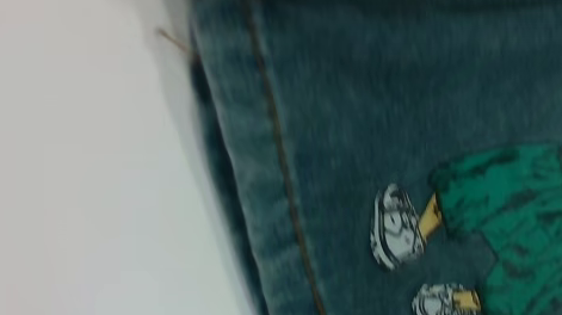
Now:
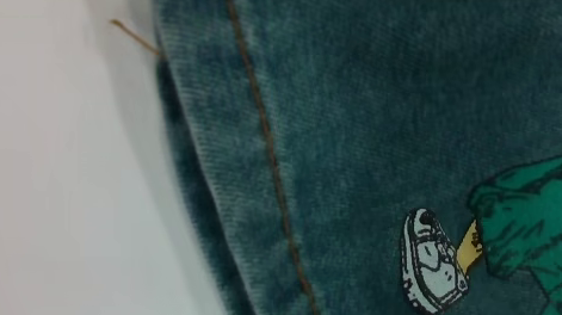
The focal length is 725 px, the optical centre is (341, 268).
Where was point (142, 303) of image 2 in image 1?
[181, 246]
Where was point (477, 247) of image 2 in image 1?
[438, 215]
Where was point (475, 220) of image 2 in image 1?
[435, 193]
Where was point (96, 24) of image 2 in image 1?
[146, 31]
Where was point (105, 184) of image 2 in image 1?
[153, 153]
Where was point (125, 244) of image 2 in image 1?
[168, 199]
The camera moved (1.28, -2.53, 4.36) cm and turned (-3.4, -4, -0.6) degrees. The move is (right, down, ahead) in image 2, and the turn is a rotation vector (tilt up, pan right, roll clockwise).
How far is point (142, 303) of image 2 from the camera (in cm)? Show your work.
In image 1: (181, 246)
Lens distortion: small
Without the rotation = (181, 246) rotated by (3.4, 4, 0.6) degrees = (233, 202)
Disparity in y = 202 − 303 = -101 px
Pixels from centre = 202 − 268 = -66 px
Depth = (focal length × move down − pixels from centre × move ahead) ÷ disparity = (725 × (-2.53) − (-66) × 4.36) ÷ (-101) = (-1834.25 − (-287.76)) ÷ (-101) = -1546.49 ÷ (-101) = 15.3 cm
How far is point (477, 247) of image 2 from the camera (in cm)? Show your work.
In image 1: (438, 215)
Lens distortion: small
Without the rotation = (438, 215) rotated by (3.4, 4, 0.6) degrees = (492, 172)
Disparity in y = 172 − 247 = -75 px
Pixels from centre = 172 − 268 = -96 px
Depth = (focal length × move down − pixels from centre × move ahead) ÷ disparity = (725 × (-2.53) − (-96) × 4.36) ÷ (-75) = (-1834.25 − (-418.56)) ÷ (-75) = -1415.69 ÷ (-75) = 18.9 cm
